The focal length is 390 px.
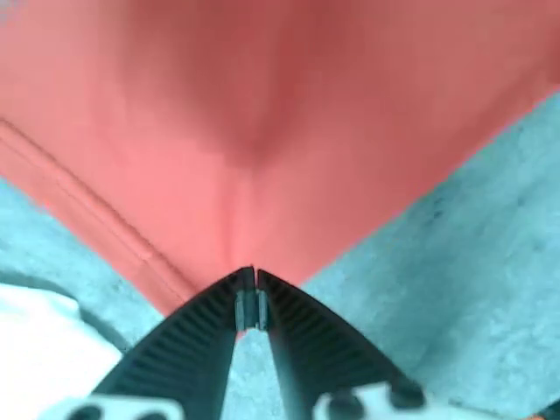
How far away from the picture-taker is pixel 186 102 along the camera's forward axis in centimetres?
15.3

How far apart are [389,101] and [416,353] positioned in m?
0.137

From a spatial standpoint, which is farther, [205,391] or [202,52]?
[202,52]

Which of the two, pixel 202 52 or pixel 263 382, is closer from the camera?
pixel 202 52

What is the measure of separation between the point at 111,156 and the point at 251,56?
0.228 feet

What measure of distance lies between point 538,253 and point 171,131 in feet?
0.590

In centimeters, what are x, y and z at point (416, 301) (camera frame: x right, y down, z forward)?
(7.0, 4.6, 20.1)

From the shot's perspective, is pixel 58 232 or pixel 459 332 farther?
pixel 459 332

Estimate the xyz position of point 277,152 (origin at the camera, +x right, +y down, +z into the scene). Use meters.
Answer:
(0.000, -0.024, 0.165)

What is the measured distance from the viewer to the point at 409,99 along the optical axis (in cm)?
15.8

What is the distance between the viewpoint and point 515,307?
0.205m

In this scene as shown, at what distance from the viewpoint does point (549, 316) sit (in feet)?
0.683

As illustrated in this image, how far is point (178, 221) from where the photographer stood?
17.7cm

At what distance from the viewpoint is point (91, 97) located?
0.495ft

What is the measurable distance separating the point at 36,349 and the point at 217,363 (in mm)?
136

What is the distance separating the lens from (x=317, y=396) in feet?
0.261

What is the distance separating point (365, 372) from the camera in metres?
0.085

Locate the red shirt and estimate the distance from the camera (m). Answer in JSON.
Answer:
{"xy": [289, 132], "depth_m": 0.162}
